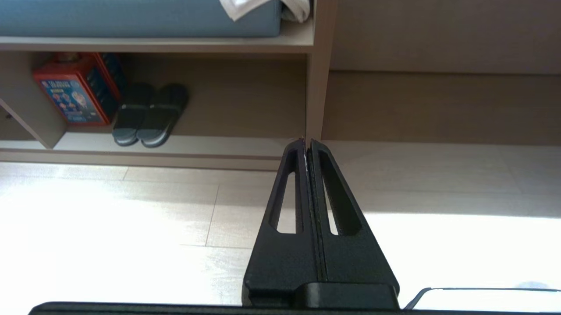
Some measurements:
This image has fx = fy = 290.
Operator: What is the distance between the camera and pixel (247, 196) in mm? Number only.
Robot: 842
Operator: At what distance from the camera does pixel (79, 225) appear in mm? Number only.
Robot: 793
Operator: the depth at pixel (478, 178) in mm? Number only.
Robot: 856
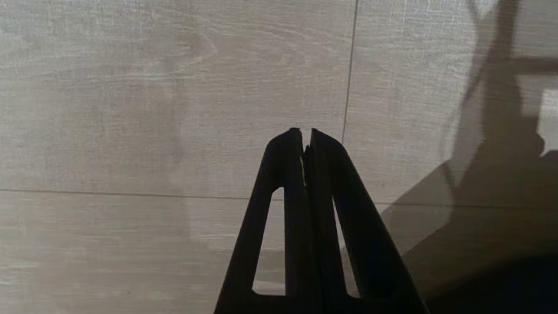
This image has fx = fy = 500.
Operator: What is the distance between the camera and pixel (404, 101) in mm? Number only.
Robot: 438
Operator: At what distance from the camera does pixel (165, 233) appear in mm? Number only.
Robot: 484
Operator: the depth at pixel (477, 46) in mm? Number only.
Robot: 421
